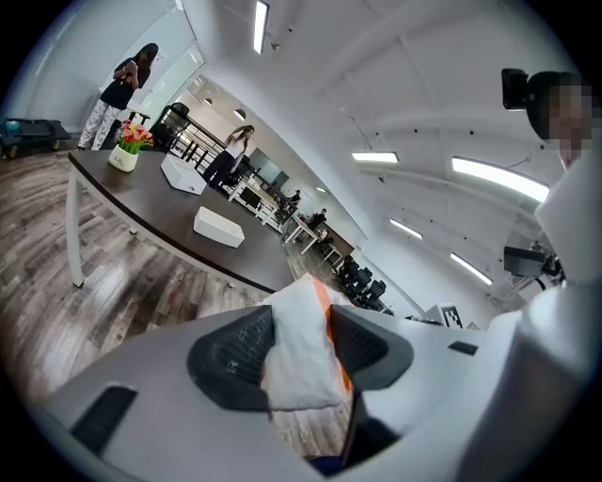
farther from camera: the point at (225, 232) than the point at (193, 152)? Answer: no
Tell me how far into the scene the point at (419, 282) sits, measured from the camera. Answer: roughly 365 cm
How far back from the lens is the point at (228, 190)? Answer: roughly 339 cm
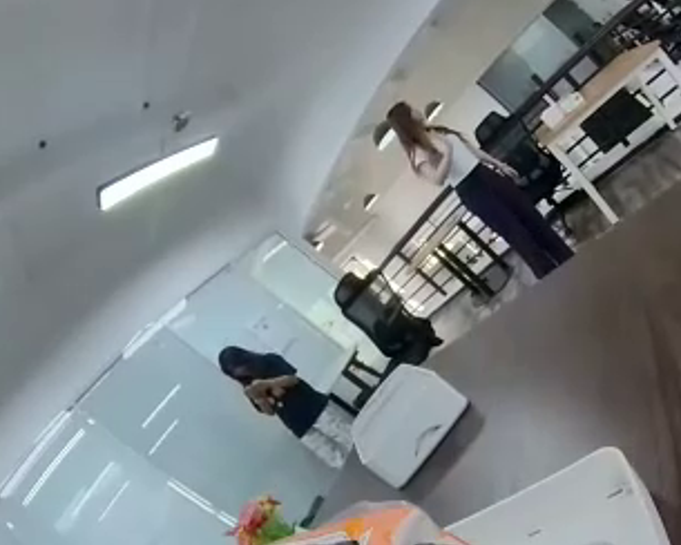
farther from camera: the point at (173, 215) than the white container seen at (588, 519)? Answer: yes
Tell me how far into the scene the point at (141, 137) sits, measured from the camera. Answer: roughly 302 cm
How far back from the lens is the point at (202, 329)? Answer: roughly 315 cm
